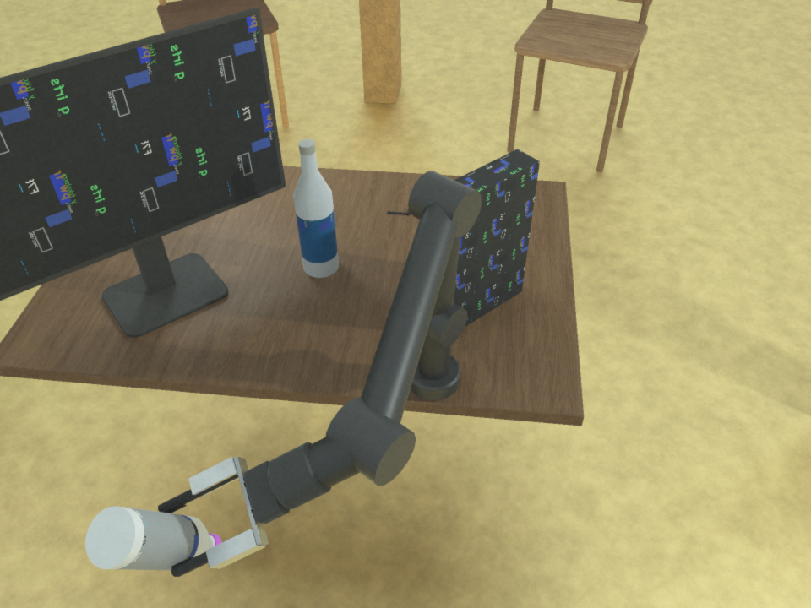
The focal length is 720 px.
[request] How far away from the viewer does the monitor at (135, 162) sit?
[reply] I'd estimate 1.28 metres.
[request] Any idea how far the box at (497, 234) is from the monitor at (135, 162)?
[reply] Approximately 0.66 metres.
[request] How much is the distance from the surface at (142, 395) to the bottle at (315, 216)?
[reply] Close to 1.03 metres.
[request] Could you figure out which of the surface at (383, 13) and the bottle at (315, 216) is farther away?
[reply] The more distant is the surface at (383, 13).
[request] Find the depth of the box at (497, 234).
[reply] Roughly 1.31 metres from the viewpoint.
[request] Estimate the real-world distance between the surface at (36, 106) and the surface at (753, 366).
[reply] Straight line: 2.00 metres.
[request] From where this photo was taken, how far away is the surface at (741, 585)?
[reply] It's roughly 1.69 metres from the lens.
